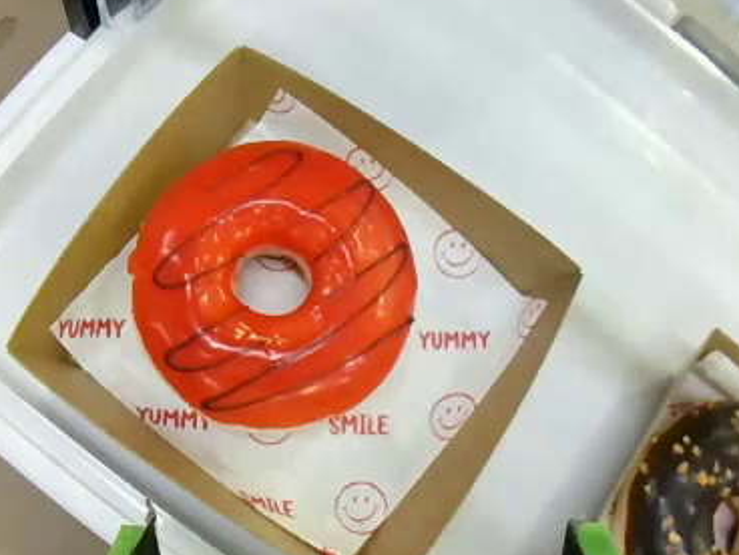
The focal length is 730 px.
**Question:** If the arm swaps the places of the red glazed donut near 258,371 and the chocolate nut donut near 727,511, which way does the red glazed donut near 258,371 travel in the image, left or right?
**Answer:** right

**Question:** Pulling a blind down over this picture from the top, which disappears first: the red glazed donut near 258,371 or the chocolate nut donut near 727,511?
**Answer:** the red glazed donut

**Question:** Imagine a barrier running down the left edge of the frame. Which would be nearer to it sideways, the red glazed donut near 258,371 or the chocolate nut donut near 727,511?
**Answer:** the red glazed donut

